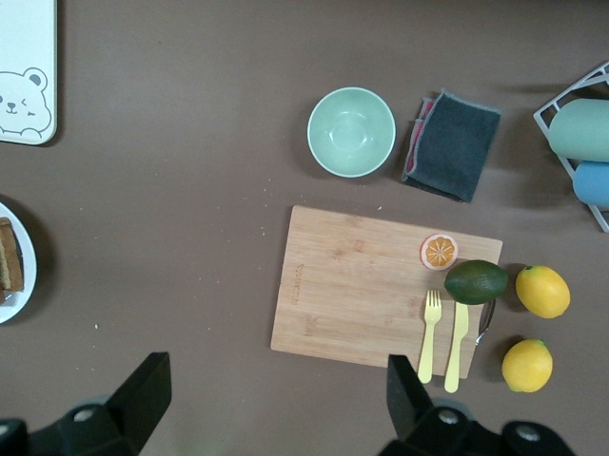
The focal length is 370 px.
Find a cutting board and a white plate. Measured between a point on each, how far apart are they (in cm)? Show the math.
Cutting board: pixel (356, 280), depth ~ 57.7 cm
White plate: pixel (15, 299), depth ~ 57.4 cm
Difference in the image plane ~ 53.6 cm
Depth difference = 57.7 - 57.4 = 0.3 cm
Distance = sqrt(difference in the image plane**2 + depth difference**2) = sqrt(53.6**2 + 0.3**2) = 53.6 cm
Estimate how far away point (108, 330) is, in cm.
61.1
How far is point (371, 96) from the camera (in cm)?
49.4
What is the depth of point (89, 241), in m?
0.586
